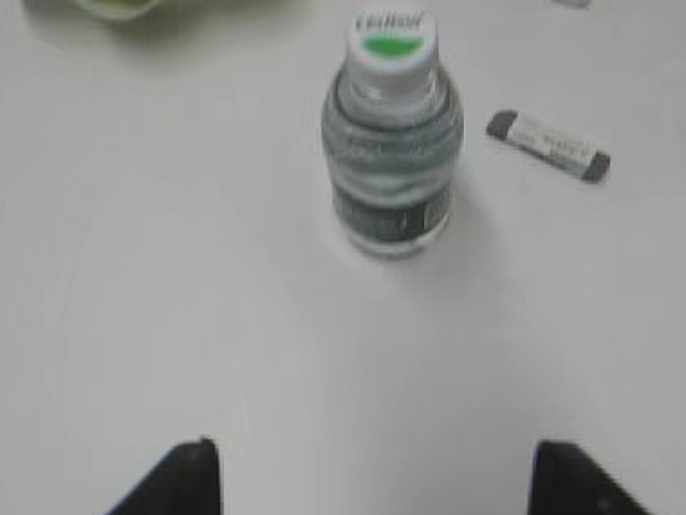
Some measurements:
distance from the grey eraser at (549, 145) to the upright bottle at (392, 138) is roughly 15.8 cm
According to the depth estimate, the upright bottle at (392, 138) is 32.4 cm from the camera.
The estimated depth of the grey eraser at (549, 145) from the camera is 45.4 cm.
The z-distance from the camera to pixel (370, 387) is 43.1 cm.
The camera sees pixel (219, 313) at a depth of 44.6 cm.
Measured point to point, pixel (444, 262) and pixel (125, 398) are 17.2 cm apart.
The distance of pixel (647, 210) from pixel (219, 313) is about 22.2 cm.
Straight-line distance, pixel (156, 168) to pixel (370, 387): 16.3 cm.
